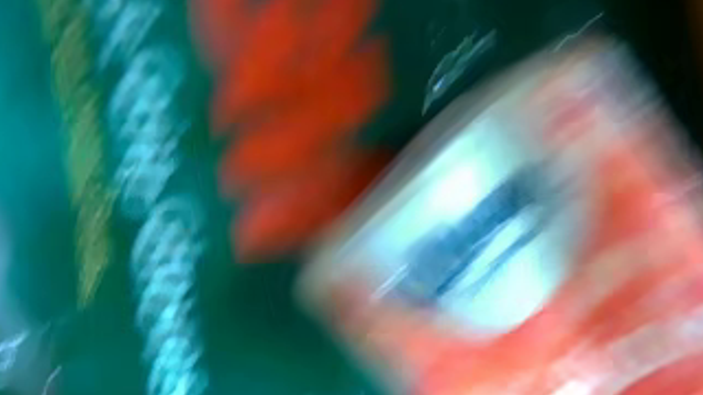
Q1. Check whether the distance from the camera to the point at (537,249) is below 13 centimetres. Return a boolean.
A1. true

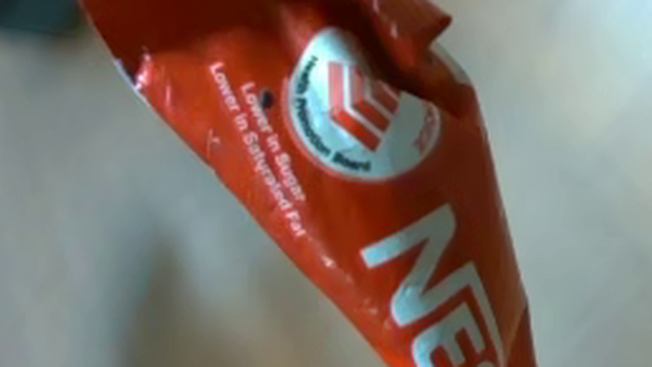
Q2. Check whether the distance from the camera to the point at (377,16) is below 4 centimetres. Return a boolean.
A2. false

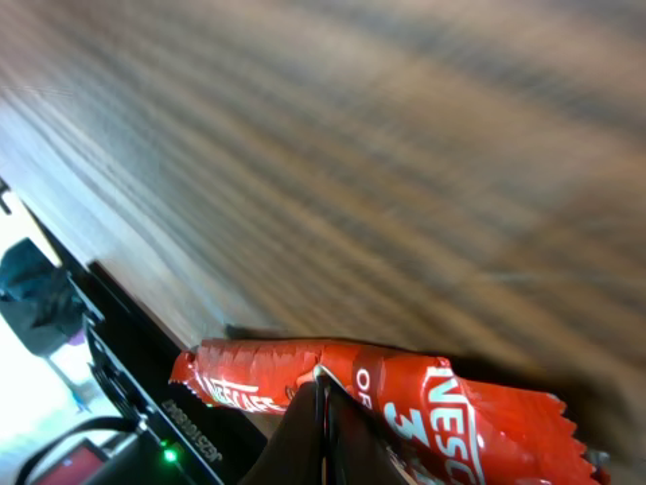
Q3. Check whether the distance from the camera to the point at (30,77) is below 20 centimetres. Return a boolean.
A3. true

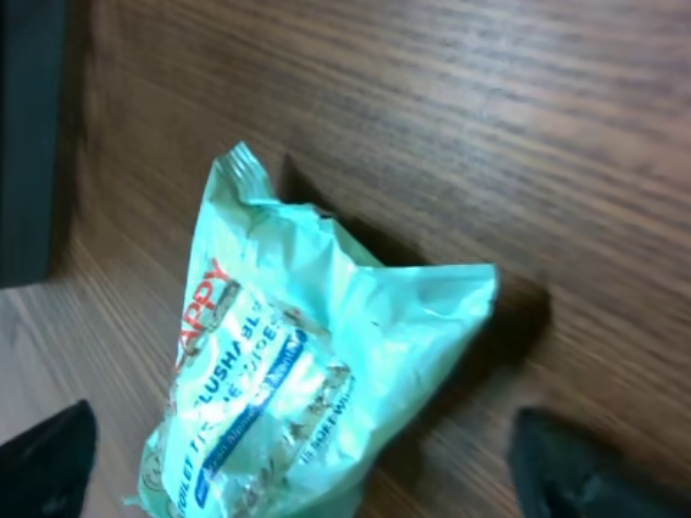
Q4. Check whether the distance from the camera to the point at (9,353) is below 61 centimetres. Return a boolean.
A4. true

